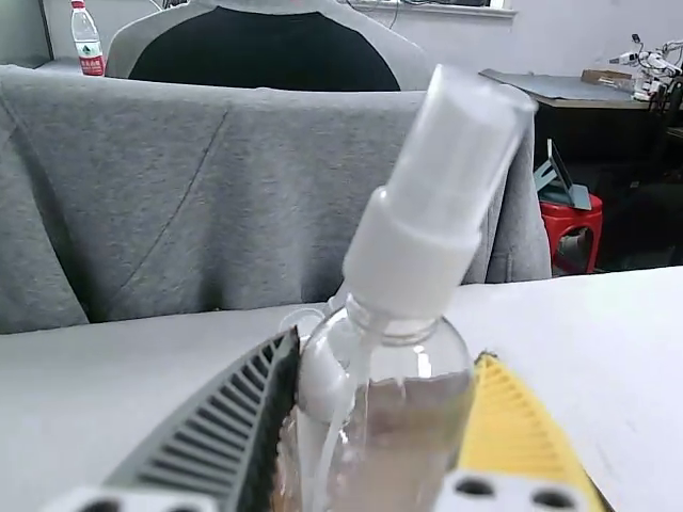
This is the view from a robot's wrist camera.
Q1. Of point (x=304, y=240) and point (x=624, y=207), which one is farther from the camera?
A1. Point (x=624, y=207).

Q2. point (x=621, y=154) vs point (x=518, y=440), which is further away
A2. Point (x=621, y=154).

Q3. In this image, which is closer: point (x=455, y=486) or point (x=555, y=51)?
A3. Point (x=455, y=486).

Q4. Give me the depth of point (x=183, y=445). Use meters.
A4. 0.085 meters.

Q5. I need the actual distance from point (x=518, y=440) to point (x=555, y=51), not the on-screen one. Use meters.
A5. 2.587 meters.

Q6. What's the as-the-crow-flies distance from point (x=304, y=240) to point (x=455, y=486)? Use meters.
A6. 0.352 meters.

